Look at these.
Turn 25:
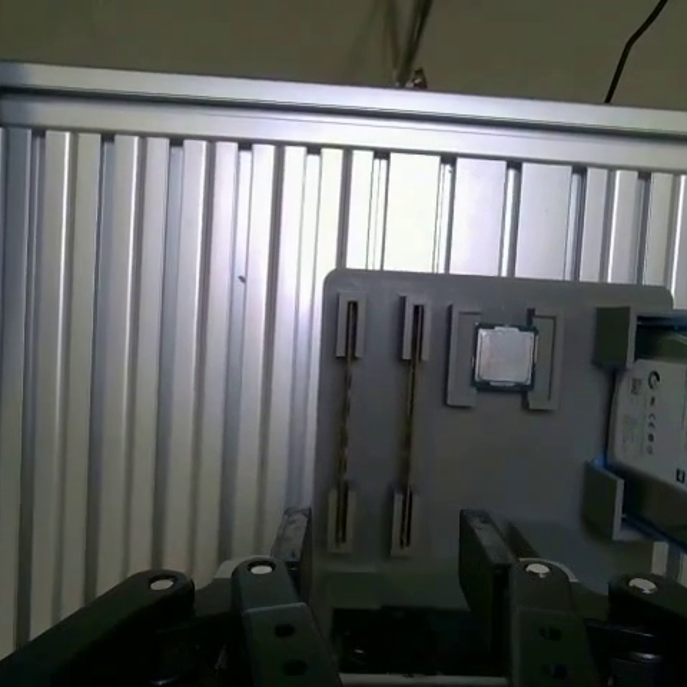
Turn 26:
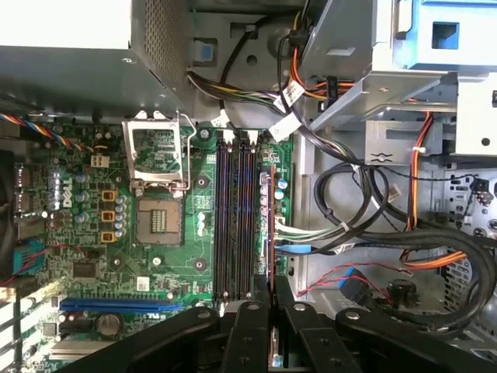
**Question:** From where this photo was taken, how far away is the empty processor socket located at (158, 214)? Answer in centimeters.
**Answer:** 27.7 centimetres

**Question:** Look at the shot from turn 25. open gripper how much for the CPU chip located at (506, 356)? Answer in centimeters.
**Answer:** 3.3 centimetres

